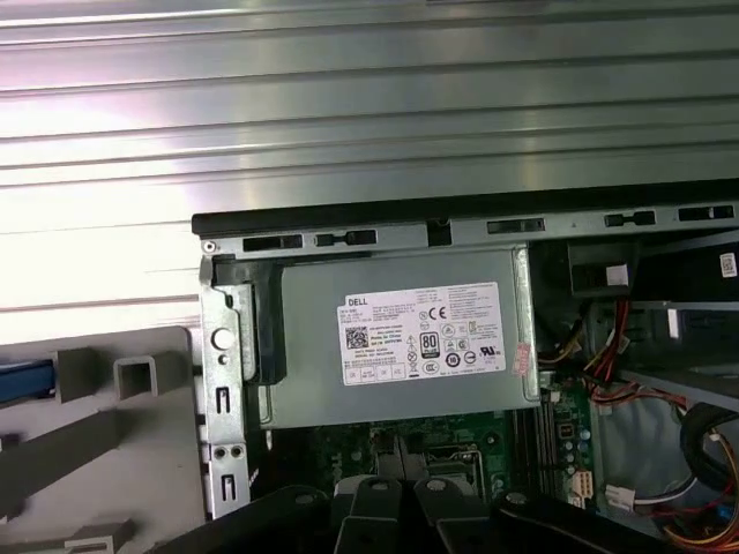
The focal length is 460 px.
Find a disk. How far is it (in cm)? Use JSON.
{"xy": [23, 379], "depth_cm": 29.8}
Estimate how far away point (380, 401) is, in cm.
21.5
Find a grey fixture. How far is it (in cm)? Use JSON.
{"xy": [151, 463], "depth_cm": 36.0}
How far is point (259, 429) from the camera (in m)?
0.213
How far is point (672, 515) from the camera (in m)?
0.362
